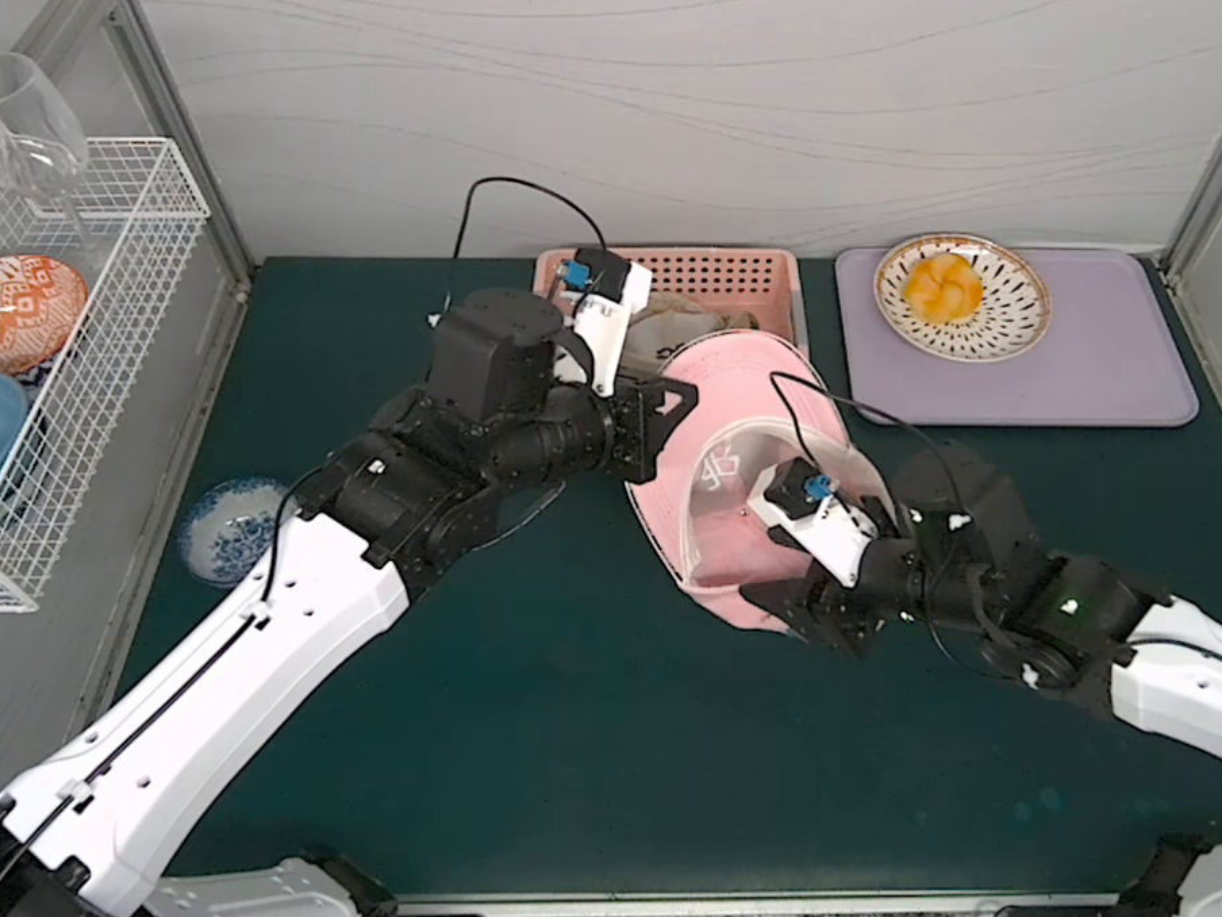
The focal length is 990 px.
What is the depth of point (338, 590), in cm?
47.7
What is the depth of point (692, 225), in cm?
121.5
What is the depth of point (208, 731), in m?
0.430
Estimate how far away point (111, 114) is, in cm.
99.7
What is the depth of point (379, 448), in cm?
53.6
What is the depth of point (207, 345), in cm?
120.2
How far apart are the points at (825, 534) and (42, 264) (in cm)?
59.2
